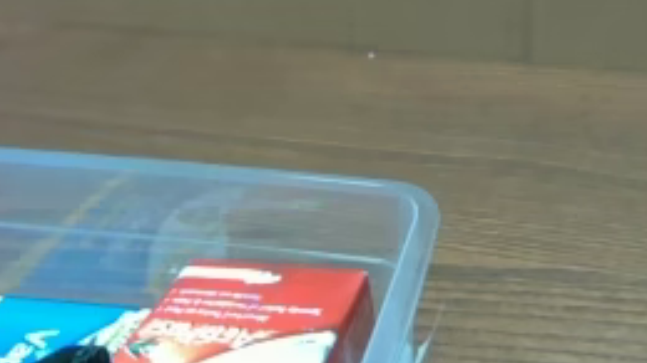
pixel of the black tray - Not in the image
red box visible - YES
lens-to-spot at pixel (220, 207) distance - 32.2 cm
